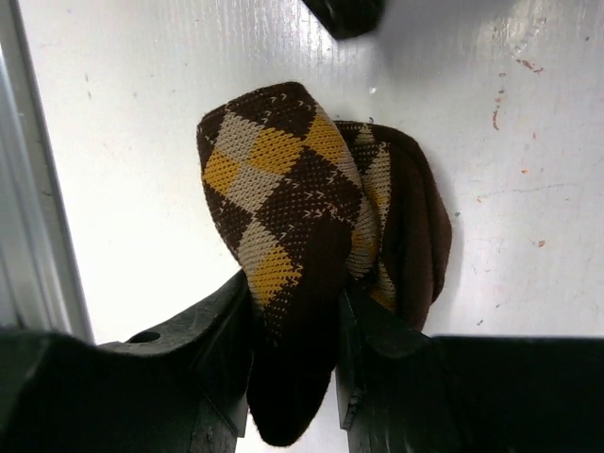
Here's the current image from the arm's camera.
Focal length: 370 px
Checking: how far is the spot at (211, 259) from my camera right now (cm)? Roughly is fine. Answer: 18 cm.
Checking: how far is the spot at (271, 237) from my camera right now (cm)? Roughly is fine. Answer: 11 cm.
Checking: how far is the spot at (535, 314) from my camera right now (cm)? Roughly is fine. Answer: 14 cm.
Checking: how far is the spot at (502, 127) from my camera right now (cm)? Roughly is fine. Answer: 13 cm.
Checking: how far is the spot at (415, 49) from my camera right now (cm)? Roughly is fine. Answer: 13 cm.
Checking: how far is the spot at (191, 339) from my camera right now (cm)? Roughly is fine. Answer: 7 cm.
